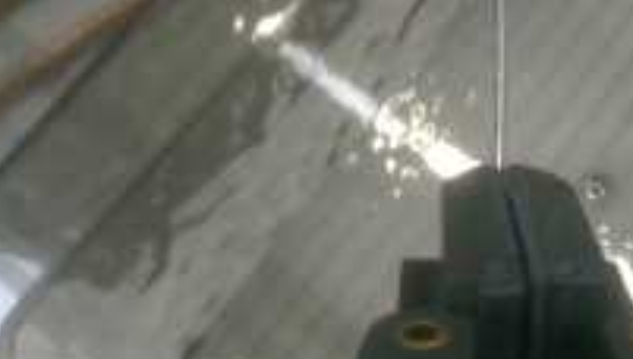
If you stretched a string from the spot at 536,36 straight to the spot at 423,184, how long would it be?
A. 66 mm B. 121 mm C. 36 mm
A.

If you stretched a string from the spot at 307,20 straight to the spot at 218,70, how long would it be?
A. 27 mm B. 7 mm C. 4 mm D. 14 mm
A.

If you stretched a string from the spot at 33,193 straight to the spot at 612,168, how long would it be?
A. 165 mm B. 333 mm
A.

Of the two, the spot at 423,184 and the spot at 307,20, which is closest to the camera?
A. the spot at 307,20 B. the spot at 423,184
A.

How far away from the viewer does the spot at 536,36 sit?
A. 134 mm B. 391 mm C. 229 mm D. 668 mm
C.

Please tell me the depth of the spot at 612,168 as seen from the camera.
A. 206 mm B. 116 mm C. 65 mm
A.

